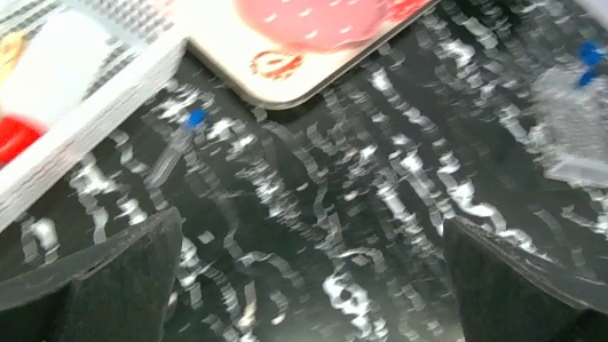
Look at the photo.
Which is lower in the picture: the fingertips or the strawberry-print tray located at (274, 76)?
the fingertips
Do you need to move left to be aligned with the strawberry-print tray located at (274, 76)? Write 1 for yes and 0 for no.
1
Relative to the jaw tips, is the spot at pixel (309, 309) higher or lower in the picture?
lower
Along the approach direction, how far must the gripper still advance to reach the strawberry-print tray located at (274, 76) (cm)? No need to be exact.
31 cm
